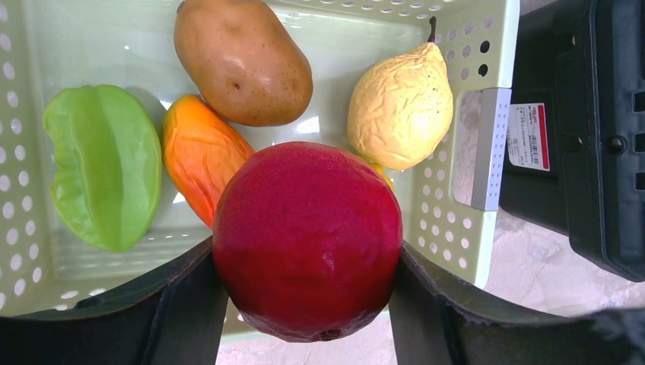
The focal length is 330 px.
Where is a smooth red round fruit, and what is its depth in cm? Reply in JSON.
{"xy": [307, 228], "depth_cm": 9.7}
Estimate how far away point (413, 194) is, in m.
0.285
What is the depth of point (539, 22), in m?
0.223
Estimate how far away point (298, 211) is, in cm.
9.8
